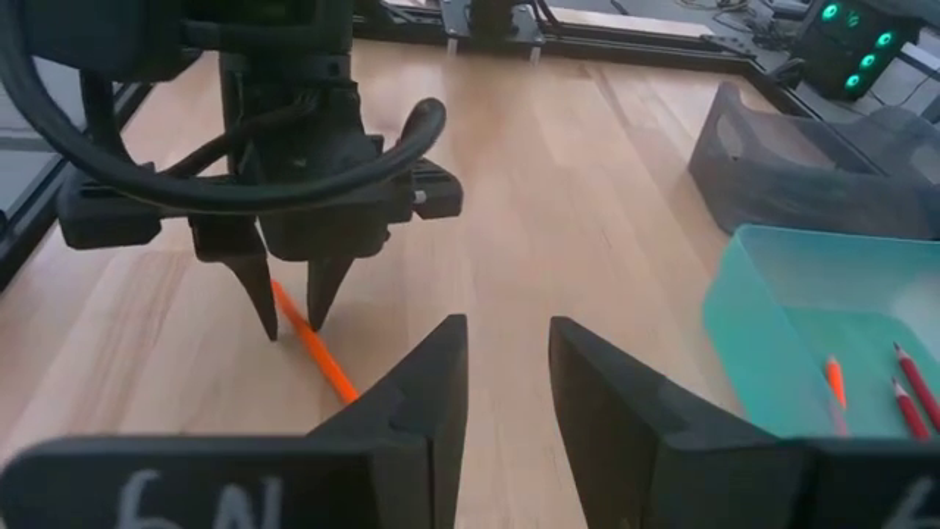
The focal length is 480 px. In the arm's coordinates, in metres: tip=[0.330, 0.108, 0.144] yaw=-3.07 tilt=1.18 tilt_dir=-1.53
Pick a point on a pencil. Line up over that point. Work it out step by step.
Pencil: at (316, 353)
Going straight down, the gripper lands: below the picture
Offset right in the picture ≈ -0.084 m
Offset up in the picture ≈ 0.096 m
Picture right, in the arm's axes = (cos(yaw), sin(yaw)) = (cos(-3.07), sin(-3.07)) = (-0.997, -0.072)
Picture up, in the arm's axes = (-sin(yaw), cos(yaw)) = (0.072, -0.997)
Move = offset right × picture right + offset up × picture up = -0.084 × (-0.997, -0.072) + 0.096 × (0.072, -0.997) = (0.091, -0.090) m
New position = tip + move = (0.330, 0.108) + (0.091, -0.090) = (0.421, 0.018) m
Distance to move = √(0.091² + (-0.090)²) = 0.128 m
Lined up before the move (within 0.02 m)? 0.128 ≥ 0.02, so no
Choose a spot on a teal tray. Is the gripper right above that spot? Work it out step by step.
Teal tray: at (801, 346)
Going straight down, the gripper lands: below the picture
Offset right in the picture ≈ 0.172 m
Offset up in the picture ≈ 0.083 m
Picture right, in the arm's axes = (cos(yaw), sin(yaw)) = (cos(-3.07), sin(-3.07)) = (-0.997, -0.072)
Picture up, in the arm's axes = (-sin(yaw), cos(yaw)) = (0.072, -0.997)
Move = offset right × picture right + offset up × picture up = 0.172 × (-0.997, -0.072) + 0.083 × (0.072, -0.997) = (-0.166, -0.095) m
New position = tip + move = (0.330, 0.108) + (-0.166, -0.095) = (0.164, 0.013) m
Distance to move = √((-0.166)² + (-0.095)²) = 0.191 m
Lined up (within 0.02 m)? 0.191 ≥ 0.02, so no
